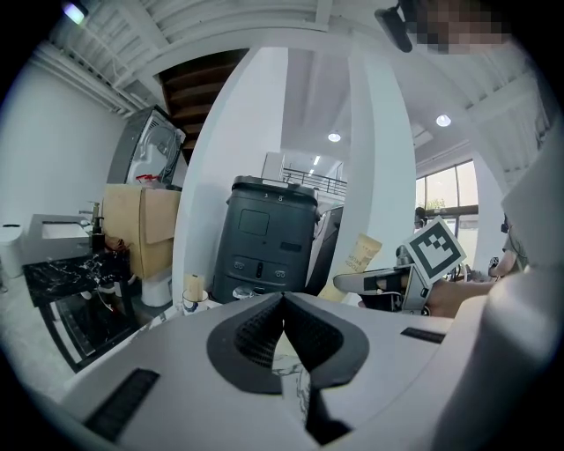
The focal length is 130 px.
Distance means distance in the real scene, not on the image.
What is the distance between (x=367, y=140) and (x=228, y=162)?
2.896 feet

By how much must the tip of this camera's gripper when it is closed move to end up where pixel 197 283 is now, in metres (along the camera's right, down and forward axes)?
(-0.212, 0.085, 0.174)

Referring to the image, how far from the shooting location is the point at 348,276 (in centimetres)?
18.9

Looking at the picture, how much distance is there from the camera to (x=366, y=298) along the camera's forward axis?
18.1cm

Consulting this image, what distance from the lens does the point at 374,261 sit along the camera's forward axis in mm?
373

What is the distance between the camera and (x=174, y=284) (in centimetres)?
63.8

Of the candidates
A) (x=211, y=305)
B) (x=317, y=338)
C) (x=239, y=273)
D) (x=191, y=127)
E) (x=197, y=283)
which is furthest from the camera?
(x=191, y=127)

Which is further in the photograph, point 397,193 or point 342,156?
point 342,156

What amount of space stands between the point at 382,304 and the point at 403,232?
0.358 metres

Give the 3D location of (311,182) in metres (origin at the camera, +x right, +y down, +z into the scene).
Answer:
(1.464, -2.118, 6.069)

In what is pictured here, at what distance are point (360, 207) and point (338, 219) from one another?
1.558 ft

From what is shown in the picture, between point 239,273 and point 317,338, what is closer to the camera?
point 317,338

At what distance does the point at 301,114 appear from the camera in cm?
384.8

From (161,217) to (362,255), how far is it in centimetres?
81.3

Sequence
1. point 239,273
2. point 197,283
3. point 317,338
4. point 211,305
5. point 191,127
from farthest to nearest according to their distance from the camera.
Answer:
point 191,127 → point 239,273 → point 211,305 → point 197,283 → point 317,338

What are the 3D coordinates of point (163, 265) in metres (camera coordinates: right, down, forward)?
(-0.679, 0.223, 0.610)

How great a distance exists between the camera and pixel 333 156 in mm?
5211

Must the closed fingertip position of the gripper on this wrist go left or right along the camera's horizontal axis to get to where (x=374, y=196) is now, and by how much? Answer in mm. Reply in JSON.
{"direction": "right", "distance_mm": 294}

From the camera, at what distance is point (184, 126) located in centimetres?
155.1

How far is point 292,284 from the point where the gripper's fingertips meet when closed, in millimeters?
667

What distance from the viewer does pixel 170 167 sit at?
1171 mm

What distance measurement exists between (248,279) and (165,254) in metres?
0.504

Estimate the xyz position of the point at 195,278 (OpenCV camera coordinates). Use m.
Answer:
(-0.206, 0.125, 0.278)

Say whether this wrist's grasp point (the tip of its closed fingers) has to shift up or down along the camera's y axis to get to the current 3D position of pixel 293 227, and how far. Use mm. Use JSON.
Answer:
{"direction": "up", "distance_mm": 51}

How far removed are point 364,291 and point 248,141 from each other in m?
1.422

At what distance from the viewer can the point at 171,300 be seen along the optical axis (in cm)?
84.7

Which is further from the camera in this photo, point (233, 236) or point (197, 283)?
point (233, 236)
